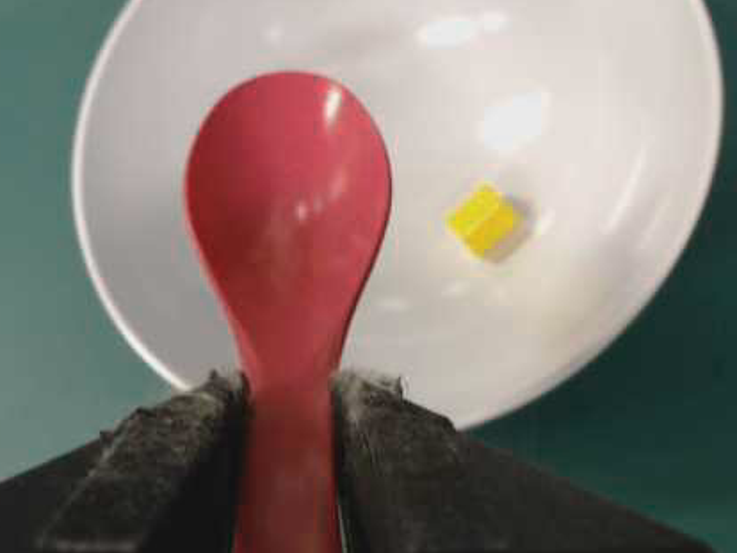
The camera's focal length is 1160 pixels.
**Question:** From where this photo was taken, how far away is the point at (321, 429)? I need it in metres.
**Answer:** 0.159 m

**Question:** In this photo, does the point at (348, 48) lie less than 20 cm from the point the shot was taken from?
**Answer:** no

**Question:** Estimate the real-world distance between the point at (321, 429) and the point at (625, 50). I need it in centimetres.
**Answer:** 17.7 cm

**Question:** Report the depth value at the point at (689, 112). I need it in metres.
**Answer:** 0.270 m

